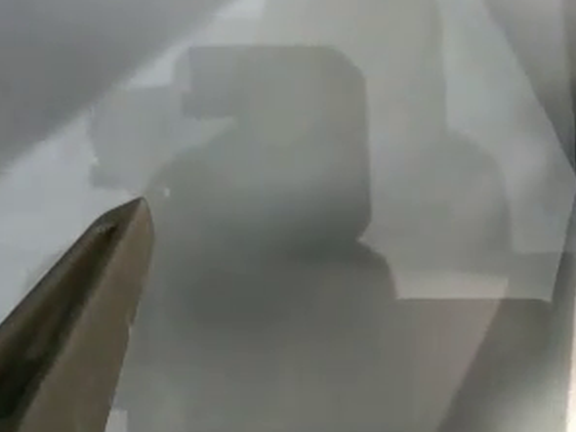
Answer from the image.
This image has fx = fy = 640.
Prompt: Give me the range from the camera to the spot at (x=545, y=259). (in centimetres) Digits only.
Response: 14.8

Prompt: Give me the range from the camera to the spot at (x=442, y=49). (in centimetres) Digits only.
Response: 16.5

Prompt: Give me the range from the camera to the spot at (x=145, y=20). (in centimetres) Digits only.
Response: 17.7

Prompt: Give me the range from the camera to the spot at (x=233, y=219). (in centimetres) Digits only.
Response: 15.9

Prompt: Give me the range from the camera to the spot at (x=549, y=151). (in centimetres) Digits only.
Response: 15.4

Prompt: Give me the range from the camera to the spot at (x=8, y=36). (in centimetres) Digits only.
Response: 18.0

